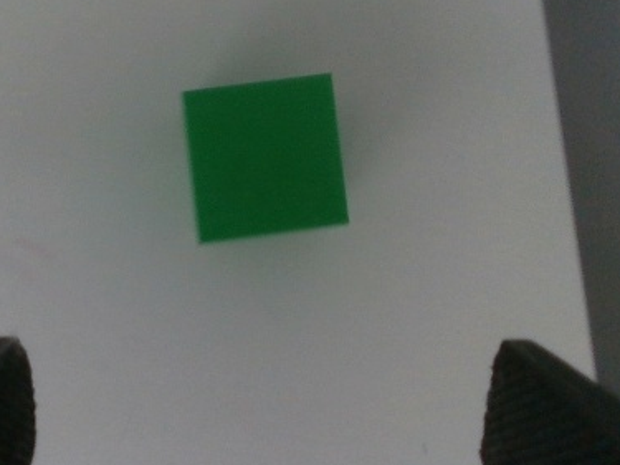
How deep is the green cube relative to the fingertips, in the gripper's pointing direction?
(a) 0.071 meters
(b) 0.126 meters
b
lateral delta fingertips to the green cube
0.006 meters right
